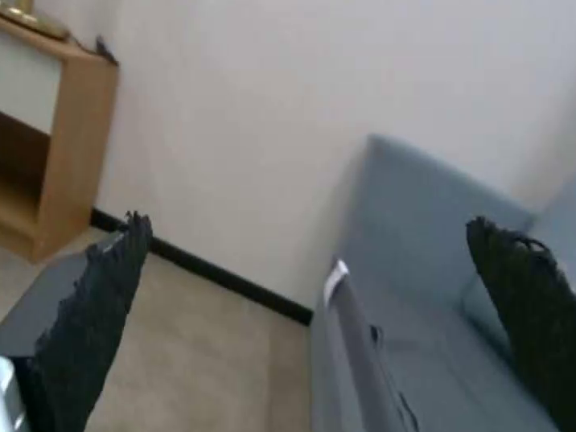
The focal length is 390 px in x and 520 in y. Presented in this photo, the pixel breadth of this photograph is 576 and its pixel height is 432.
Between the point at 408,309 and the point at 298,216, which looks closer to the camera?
the point at 408,309

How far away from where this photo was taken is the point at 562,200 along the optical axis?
1.083m

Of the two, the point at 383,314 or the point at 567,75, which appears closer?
the point at 383,314

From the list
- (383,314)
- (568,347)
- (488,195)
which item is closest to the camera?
(568,347)

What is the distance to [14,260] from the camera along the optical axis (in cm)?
102.9

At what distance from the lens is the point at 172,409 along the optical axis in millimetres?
848

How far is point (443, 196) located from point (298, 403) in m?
0.628

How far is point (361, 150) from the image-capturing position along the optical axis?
4.391ft

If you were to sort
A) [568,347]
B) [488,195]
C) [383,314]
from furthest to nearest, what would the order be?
[488,195] > [383,314] > [568,347]

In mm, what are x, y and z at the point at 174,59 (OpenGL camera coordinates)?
(-373, 386, -1296)

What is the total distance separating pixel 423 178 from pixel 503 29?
460 mm

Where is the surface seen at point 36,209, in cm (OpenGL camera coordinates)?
(-74.1, 1.4, -113.4)

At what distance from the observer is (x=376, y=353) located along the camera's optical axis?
68.1cm

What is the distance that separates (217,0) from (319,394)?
0.957m

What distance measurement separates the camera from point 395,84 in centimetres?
130.4

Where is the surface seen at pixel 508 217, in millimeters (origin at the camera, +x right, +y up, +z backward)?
(660, -4, -1187)

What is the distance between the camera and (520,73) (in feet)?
4.234

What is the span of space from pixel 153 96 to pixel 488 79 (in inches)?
43.53

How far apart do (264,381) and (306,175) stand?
0.544 meters

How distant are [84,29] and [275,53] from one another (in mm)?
633

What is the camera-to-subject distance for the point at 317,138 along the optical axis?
1.332m

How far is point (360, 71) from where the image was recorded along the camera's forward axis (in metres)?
1.300

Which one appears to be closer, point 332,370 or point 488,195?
point 332,370
